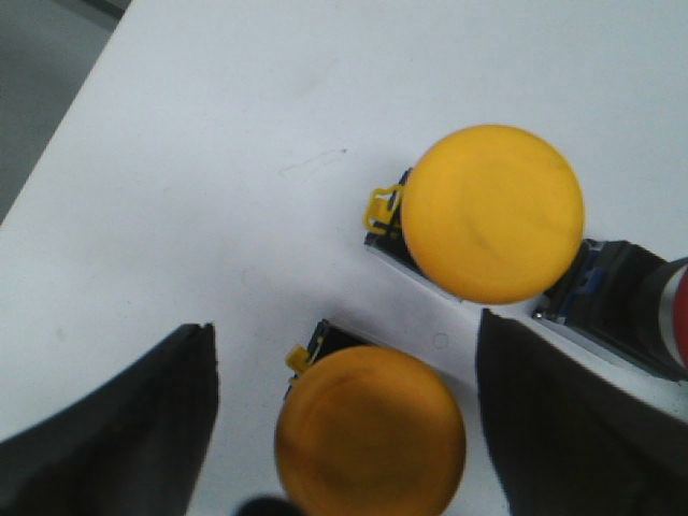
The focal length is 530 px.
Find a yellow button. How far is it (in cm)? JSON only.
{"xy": [371, 436], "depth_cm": 10.4}
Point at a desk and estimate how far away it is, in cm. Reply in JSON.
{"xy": [215, 160], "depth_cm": 18.3}
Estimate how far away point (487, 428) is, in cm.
11.6
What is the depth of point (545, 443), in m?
0.090
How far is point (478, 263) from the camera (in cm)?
10.8
